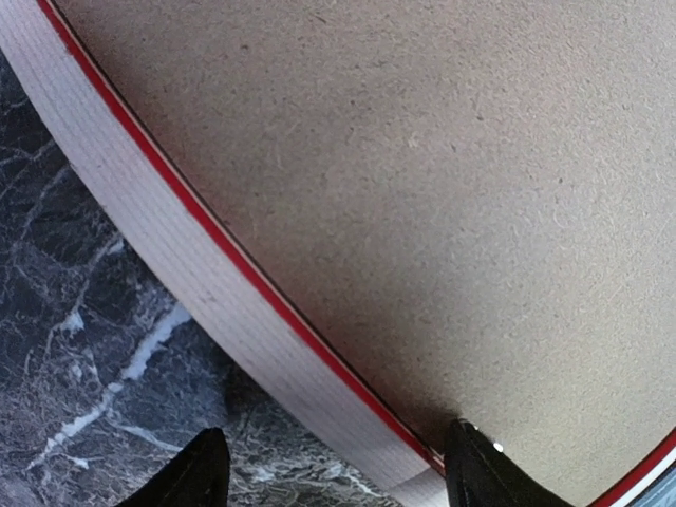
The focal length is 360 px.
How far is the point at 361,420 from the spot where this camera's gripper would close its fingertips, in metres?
0.016

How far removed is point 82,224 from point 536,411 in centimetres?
15.0

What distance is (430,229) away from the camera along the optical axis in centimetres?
8.2

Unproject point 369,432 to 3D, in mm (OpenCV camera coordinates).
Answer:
(10, 46, 85)

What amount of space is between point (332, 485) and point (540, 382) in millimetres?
79

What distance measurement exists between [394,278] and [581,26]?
3.45 inches

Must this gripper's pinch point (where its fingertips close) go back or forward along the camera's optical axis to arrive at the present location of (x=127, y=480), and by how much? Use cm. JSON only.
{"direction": "forward", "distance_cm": 1.9}

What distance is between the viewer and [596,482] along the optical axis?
110 mm

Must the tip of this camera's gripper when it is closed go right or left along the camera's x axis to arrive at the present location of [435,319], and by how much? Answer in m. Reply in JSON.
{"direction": "right", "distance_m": 0.024}

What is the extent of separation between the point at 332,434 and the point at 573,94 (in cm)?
10.9

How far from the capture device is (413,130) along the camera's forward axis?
0.250 feet

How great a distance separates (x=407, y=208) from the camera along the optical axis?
81 mm

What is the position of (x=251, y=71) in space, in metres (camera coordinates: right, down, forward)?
(-0.017, -0.041, 0.072)

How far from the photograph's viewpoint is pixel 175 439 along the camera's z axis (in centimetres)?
10.6

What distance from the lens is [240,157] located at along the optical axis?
0.253 feet

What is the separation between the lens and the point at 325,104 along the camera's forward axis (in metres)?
0.075

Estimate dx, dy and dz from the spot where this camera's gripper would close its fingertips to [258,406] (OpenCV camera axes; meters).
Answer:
(-0.024, -0.008, 0.010)

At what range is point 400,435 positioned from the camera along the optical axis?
8.8 cm

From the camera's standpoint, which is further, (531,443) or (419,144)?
(531,443)

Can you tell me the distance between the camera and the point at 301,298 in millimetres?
85

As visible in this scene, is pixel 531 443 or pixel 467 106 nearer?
pixel 467 106

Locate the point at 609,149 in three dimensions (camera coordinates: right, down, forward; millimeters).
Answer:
(78, -29, 77)

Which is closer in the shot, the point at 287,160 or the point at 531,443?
the point at 287,160

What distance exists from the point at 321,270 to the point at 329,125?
0.108 feet

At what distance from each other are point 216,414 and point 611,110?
0.487 feet
